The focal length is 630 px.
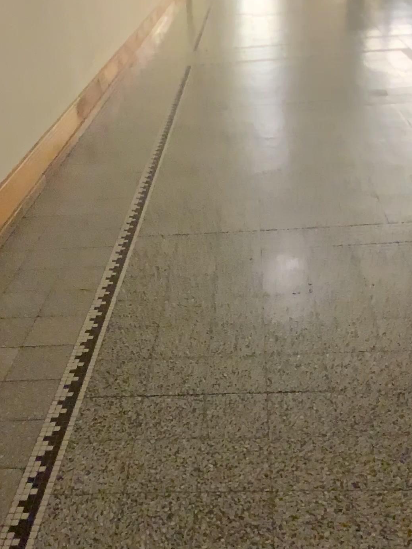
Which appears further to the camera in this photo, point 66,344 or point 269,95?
point 269,95

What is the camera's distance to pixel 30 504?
1657mm

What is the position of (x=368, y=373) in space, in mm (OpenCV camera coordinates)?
(520, 318, 2009)

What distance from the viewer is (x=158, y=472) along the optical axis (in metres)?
1.72

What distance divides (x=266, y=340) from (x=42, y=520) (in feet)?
3.18

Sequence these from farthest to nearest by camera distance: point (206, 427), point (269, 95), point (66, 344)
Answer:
1. point (269, 95)
2. point (66, 344)
3. point (206, 427)

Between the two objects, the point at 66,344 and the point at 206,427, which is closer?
the point at 206,427

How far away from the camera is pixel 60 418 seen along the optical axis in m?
1.95

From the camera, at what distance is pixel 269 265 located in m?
2.69

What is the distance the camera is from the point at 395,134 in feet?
13.1

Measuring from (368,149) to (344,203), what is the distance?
79 centimetres

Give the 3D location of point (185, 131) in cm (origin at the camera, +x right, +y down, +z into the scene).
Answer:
(-14, -98, 441)

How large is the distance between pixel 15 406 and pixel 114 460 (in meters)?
0.44

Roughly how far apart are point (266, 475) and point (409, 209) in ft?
5.90

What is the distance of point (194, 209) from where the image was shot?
3.27m

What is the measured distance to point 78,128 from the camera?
4654 millimetres

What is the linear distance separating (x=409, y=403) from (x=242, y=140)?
2619mm

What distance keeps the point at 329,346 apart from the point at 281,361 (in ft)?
0.59

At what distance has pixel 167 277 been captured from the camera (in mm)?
2676

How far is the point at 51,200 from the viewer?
355 cm

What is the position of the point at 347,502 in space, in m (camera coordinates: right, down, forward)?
(0.36, 0.58, 1.57)

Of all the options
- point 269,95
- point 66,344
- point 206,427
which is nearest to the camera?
point 206,427
